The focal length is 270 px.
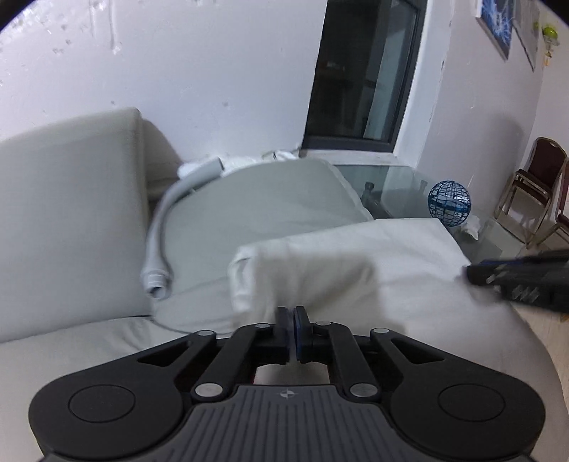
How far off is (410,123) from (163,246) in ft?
2.774

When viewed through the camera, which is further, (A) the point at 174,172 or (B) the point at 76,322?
(A) the point at 174,172

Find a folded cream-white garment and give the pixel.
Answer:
(356, 270)

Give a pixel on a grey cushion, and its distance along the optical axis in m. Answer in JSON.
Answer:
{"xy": [263, 203], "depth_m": 0.342}

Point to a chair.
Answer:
(533, 192)

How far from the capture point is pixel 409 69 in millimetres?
642

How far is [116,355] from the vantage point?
0.854ft

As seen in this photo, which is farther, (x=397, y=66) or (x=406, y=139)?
(x=406, y=139)

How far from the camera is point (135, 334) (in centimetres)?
29.3

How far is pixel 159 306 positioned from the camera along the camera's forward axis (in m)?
0.286

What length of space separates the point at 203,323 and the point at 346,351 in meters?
0.206

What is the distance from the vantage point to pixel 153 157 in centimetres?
42.3

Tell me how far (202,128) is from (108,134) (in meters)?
0.196

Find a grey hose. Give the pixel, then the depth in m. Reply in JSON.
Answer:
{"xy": [154, 246], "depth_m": 0.339}

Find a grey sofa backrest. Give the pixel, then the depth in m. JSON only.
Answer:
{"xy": [71, 220], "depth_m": 0.260}

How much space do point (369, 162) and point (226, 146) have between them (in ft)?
1.653

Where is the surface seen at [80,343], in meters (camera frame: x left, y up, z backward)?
(0.281, -0.128, -0.255)

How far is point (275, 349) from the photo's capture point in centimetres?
9.4

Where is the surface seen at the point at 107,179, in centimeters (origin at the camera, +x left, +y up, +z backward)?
(24.2, 9.3, -28.2)

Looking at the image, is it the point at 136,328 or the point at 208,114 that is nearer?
the point at 136,328

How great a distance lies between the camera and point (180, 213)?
0.371m

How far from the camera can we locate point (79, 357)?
0.780 feet
